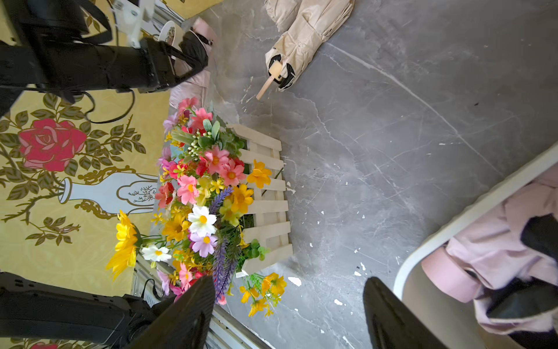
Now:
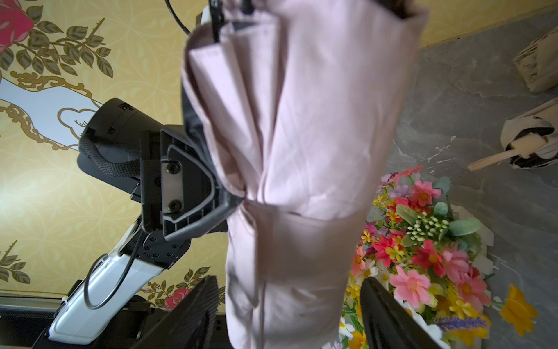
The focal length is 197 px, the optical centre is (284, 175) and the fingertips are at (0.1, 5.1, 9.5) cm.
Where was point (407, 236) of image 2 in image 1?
[189, 155]
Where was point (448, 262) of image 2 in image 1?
[212, 161]
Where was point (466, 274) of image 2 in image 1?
[226, 164]
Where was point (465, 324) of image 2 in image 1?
[221, 196]
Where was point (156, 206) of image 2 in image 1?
out of view
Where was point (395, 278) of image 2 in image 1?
[180, 189]
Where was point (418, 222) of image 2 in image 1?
[195, 141]
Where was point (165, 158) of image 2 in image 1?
out of view
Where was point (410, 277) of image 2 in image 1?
[186, 183]
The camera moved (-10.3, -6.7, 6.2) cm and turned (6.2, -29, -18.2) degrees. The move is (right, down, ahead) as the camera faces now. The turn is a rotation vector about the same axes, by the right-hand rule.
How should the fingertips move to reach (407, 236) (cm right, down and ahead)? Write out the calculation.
Match in image 1: (189, 155)
Lens distortion: small
Without the rotation = (189, 155) rotated by (-6.2, 29, 18.2) degrees = (301, 167)
Disparity in x = 301 - 407 = -106 px
Pixels from centre = 301 - 284 = 17 px
Depth = (focal length · move right - pixels from centre · move ahead) / disparity = (197 · (-10.3) - 17 · 6.2) / (-106) = (-2029.1 - 105.4) / (-106) = -2134.5 / (-106) = 20.1 cm
Right of the camera ≈ 12.5 cm
Down from the camera ≈ 5.9 cm
From the fingertips = (right, down, depth) - fingertips = (12.5, 5.9, 20.1) - (0.1, 5.1, 9.5) = (12.4, 0.8, 10.6) cm
Between the fingers? no
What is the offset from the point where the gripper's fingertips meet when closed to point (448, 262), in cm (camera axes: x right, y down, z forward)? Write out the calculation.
Match in image 1: (212, 161)
Lens distortion: small
Without the rotation = (212, 161) rotated by (-6.2, 29, 18.2) degrees = (318, 177)
Disparity in x = 318 - 448 = -130 px
Pixels from centre = 318 - 284 = 34 px
Depth = (focal length · move right - pixels from centre · move ahead) / disparity = (197 · (-10.3) - 34 · 6.2) / (-130) = (-2029.1 - 210.8) / (-130) = -2239.9 / (-130) = 17.2 cm
Right of the camera ≈ 14.3 cm
Down from the camera ≈ 7.1 cm
From the fingertips = (right, down, depth) - fingertips = (14.3, 7.1, 17.2) - (0.1, 5.1, 9.5) = (14.2, 2.0, 7.7) cm
Between the fingers? no
